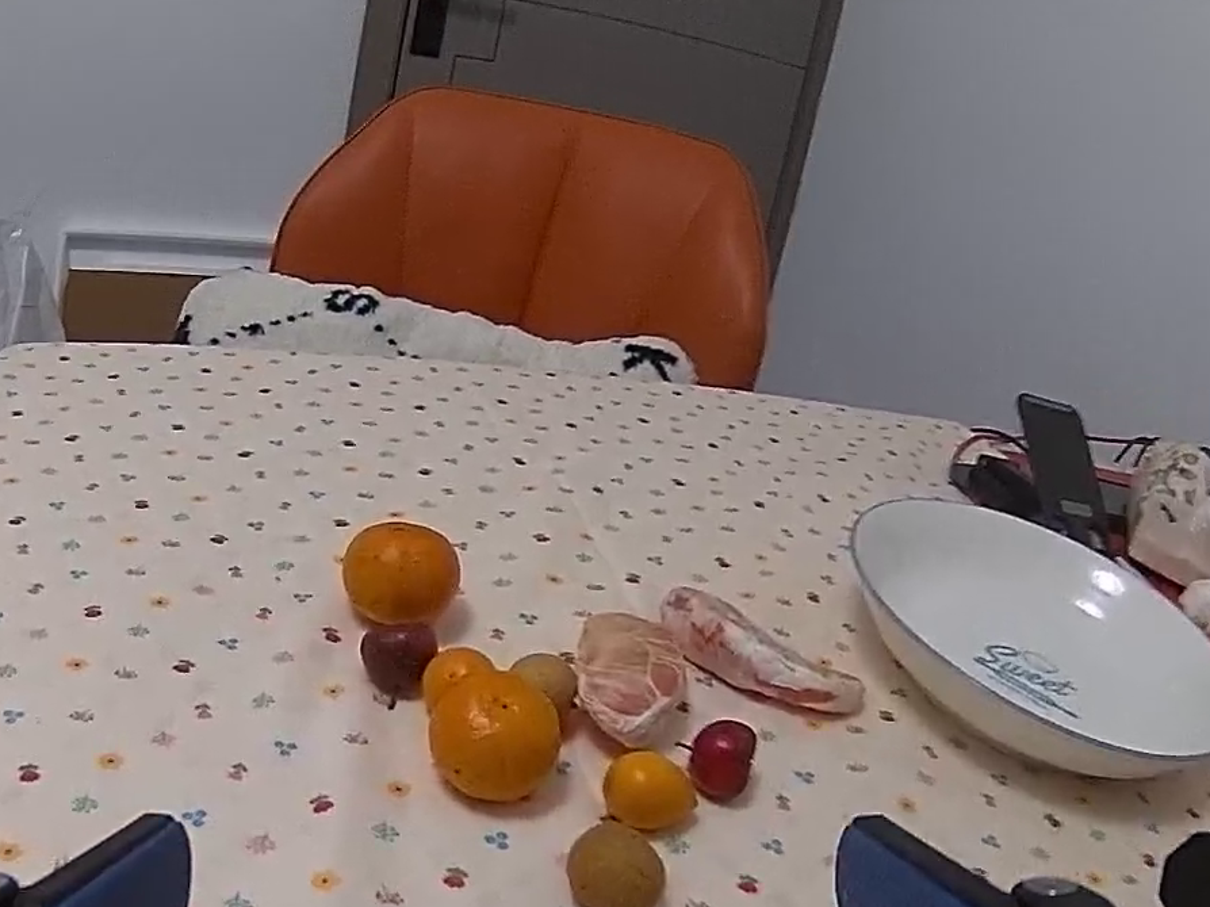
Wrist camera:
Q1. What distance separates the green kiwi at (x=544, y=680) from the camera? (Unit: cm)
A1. 33.0 cm.

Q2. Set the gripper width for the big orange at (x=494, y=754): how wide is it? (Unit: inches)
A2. 1.6 in.

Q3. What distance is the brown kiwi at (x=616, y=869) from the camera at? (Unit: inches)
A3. 10.4 in.

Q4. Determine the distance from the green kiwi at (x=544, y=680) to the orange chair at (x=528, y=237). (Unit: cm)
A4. 73.9 cm.

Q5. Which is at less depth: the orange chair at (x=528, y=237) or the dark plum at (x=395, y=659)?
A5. The dark plum.

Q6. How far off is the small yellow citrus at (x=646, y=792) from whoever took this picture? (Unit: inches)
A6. 11.8 in.

